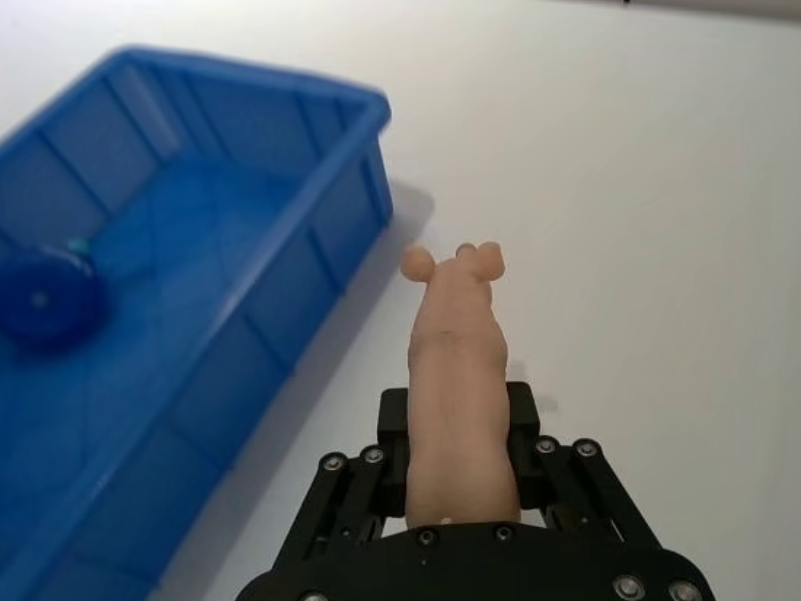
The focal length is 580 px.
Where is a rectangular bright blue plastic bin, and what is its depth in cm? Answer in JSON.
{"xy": [357, 173], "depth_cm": 26.6}
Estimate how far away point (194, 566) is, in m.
0.22
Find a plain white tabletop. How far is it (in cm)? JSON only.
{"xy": [675, 173], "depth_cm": 31.4}
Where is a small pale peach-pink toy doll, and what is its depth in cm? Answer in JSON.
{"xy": [455, 333], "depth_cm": 16.1}
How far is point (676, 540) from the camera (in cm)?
20.5
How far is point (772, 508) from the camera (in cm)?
20.8
